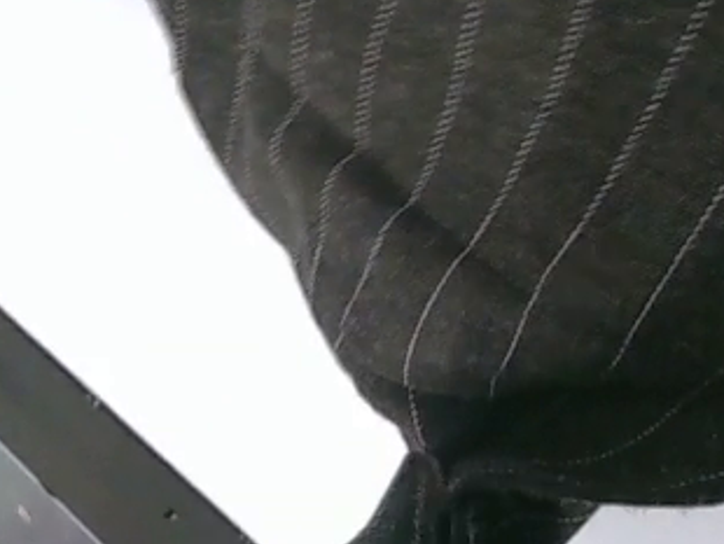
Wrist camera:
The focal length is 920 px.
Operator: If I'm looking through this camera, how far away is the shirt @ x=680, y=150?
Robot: roughly 0.119 metres
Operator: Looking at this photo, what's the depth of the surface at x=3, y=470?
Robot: roughly 0.542 metres
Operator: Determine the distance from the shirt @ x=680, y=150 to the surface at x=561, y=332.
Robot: roughly 0.031 metres
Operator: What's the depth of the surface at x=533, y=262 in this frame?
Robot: roughly 0.135 metres
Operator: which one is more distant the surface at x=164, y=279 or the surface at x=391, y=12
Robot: the surface at x=164, y=279
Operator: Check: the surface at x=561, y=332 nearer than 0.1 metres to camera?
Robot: no
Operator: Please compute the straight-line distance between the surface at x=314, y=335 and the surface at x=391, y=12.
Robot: roughly 0.136 metres
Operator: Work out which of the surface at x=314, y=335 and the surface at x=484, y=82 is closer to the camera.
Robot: the surface at x=484, y=82
